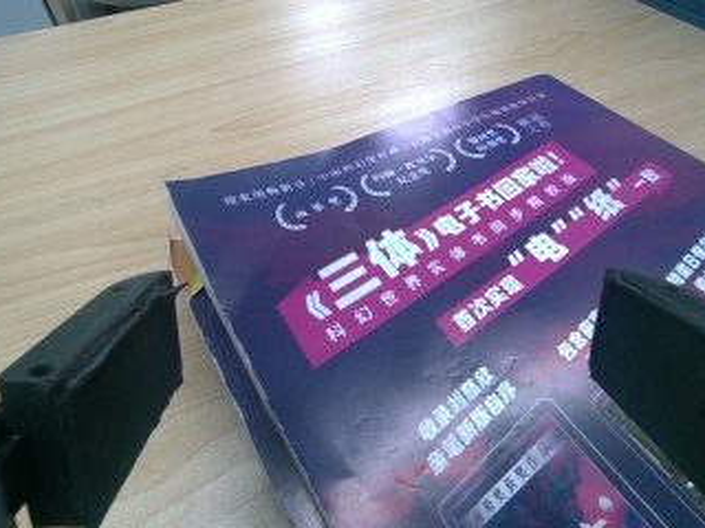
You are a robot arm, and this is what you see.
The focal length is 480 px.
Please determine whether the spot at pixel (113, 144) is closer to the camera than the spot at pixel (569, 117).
No.

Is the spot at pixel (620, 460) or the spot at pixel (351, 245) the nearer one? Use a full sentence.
Of the spot at pixel (351, 245) and the spot at pixel (620, 460), the one nearer the lens is the spot at pixel (620, 460).

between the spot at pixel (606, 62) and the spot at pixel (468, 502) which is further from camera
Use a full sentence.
As for the spot at pixel (606, 62) and the spot at pixel (468, 502), the farther away is the spot at pixel (606, 62).

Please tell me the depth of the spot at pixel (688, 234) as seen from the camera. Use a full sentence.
Along the camera's viewing axis, the spot at pixel (688, 234) is 16.4 cm out.

